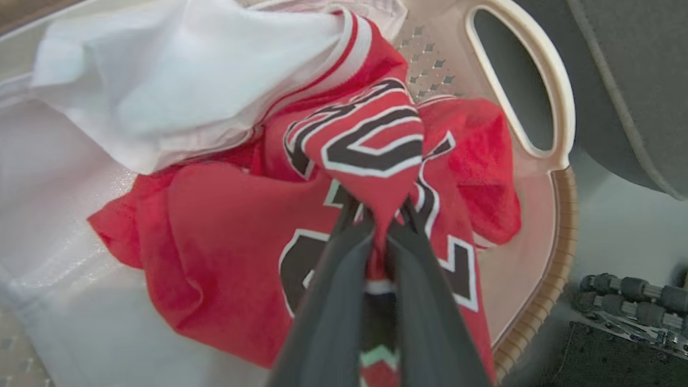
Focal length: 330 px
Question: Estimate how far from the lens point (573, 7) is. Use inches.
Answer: 9.4

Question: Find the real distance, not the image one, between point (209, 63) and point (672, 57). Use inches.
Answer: 12.1

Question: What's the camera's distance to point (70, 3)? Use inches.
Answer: 4.1

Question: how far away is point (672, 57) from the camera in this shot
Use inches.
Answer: 8.1

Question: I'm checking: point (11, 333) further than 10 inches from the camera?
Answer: no

